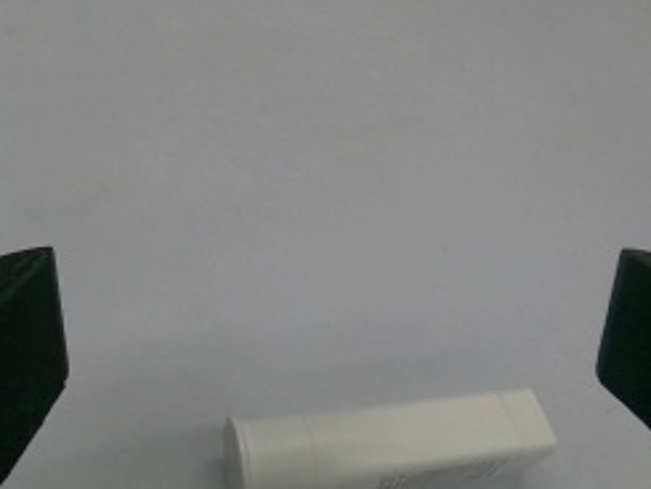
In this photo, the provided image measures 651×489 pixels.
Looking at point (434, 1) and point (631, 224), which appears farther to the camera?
point (434, 1)

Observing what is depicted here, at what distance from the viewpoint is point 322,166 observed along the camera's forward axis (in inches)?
9.89

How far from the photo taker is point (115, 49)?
27.9 cm

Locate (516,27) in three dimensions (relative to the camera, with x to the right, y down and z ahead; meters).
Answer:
(0.119, -0.135, 0.370)

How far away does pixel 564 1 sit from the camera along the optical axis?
1.346 feet

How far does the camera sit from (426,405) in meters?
0.160

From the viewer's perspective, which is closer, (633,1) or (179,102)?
(179,102)

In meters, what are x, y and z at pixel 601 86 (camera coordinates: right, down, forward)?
(0.158, -0.090, 0.342)

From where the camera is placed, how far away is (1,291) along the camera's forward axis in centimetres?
7.6

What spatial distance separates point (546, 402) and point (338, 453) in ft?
0.283

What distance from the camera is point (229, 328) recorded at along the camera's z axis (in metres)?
0.189

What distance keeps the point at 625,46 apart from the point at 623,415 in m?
0.276

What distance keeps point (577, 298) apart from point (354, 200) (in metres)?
0.095

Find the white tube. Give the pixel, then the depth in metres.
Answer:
(389,458), 0.148 metres

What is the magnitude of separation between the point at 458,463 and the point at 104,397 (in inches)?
4.01

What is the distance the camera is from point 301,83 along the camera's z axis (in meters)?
0.289

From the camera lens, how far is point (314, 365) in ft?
0.611

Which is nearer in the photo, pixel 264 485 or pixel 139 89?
pixel 264 485
